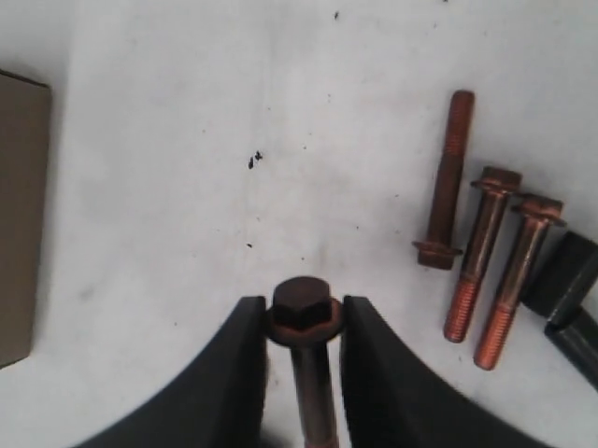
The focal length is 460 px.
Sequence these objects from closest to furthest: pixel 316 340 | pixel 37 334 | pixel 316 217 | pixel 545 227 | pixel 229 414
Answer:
pixel 229 414 < pixel 316 340 < pixel 545 227 < pixel 316 217 < pixel 37 334

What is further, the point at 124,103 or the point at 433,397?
the point at 124,103

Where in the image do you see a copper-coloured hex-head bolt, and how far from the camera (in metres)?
(303, 306), 0.103 metres

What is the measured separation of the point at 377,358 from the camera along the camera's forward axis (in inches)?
3.35

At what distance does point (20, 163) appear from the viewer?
0.756ft

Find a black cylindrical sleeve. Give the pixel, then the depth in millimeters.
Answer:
[559,276], 185 millimeters

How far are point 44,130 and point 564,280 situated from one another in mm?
255

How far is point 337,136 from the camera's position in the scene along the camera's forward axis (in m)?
0.22

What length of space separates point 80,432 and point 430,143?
242 mm

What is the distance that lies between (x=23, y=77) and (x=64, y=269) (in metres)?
0.11

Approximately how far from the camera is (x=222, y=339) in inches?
3.64

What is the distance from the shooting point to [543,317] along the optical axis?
0.614 ft

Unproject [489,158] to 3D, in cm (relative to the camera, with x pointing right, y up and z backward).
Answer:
(8.4, 2.0, -20.5)

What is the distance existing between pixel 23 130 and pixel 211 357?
19.9cm

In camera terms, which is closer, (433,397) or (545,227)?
(433,397)

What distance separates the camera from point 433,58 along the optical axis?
0.21m

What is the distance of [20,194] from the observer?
0.23 m

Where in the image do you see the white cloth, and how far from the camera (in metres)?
(186, 94), 0.240 metres

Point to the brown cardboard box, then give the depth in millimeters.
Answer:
[20, 214], 234 millimeters

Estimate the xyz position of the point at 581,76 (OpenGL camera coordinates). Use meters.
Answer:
(0.118, 0.054, -0.195)

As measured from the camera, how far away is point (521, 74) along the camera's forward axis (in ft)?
0.66
